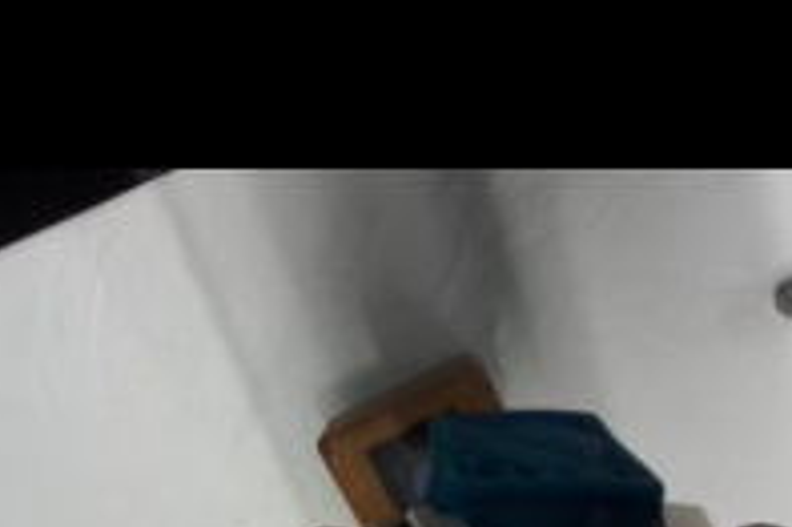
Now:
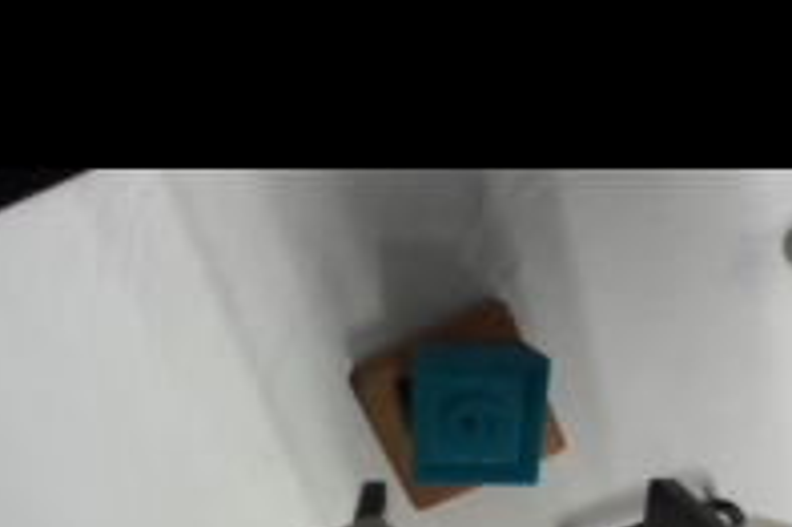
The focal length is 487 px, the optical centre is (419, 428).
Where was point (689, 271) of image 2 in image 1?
[678, 326]
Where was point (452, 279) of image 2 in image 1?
[428, 336]
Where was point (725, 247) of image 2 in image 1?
[716, 301]
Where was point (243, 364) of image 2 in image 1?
[209, 424]
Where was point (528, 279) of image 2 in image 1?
[509, 336]
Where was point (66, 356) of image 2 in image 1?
[23, 417]
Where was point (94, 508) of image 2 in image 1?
out of view
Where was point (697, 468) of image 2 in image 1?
out of view
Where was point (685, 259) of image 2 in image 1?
[674, 314]
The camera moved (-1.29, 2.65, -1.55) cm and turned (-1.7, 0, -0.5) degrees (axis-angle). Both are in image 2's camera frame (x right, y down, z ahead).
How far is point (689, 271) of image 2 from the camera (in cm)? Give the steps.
Match in image 1: (678, 326)
Lens distortion: small
Corrected for the turn = (678, 326) rotated by (1.7, 0, 0.5) degrees = (681, 313)
Shift in y = 313 - 271 = 42 px
Pixels from centre = 313 - 428 = -115 px
Depth = (focal length * move down - pixels from centre * move ahead) / shift = (487 * 2.65 - (-115) * (-1.55)) / 42 = (1290.55 - 178.25) / 42 = 1112.3 / 42 = 26.5 cm
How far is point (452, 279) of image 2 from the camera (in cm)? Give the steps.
Match in image 1: (428, 336)
Lens distortion: small
Corrected for the turn = (428, 336) rotated by (1.7, 0, 0.5) degrees = (429, 321)
Shift in y = 321 - 279 = 42 px
Pixels from centre = 321 - 428 = -107 px
Depth = (focal length * move down - pixels from centre * move ahead) / shift = (487 * 2.65 - (-107) * (-1.55)) / 42 = (1290.55 - 165.85) / 42 = 1124.7 / 42 = 26.8 cm
